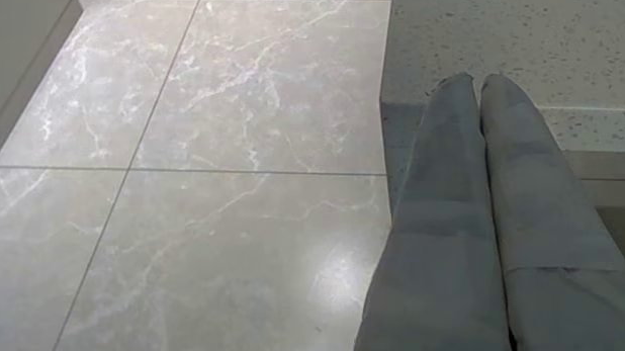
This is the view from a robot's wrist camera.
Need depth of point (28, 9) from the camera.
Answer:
1639 mm from the camera.
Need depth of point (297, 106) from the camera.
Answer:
1545 mm from the camera.
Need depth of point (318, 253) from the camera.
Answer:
1296 mm from the camera.
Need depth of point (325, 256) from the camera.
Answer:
1290 mm from the camera.
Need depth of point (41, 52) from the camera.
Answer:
1700 mm from the camera.
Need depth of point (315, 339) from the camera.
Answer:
1190 mm from the camera.
